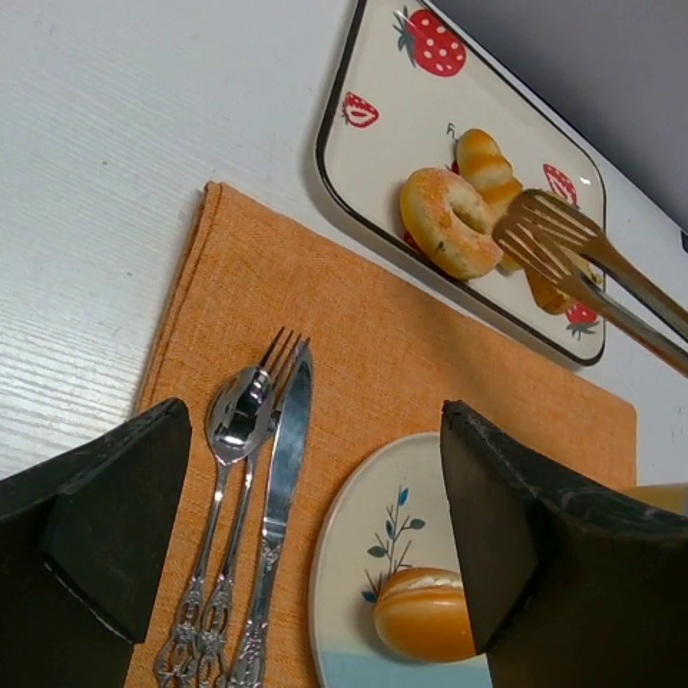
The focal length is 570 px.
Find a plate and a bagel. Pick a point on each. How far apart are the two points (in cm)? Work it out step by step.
Plate: pixel (390, 508), depth ~ 35.8 cm
Bagel: pixel (447, 218), depth ~ 41.5 cm
Gap across the image ~ 20.3 cm
Depth gap = 41.5 - 35.8 = 5.7 cm
Total distance = sqrt(gap across the image**2 + depth gap**2) = sqrt(20.3**2 + 5.7**2) = 21.1 cm
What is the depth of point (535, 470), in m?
0.09
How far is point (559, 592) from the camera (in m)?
0.07
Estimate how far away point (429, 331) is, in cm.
41.6
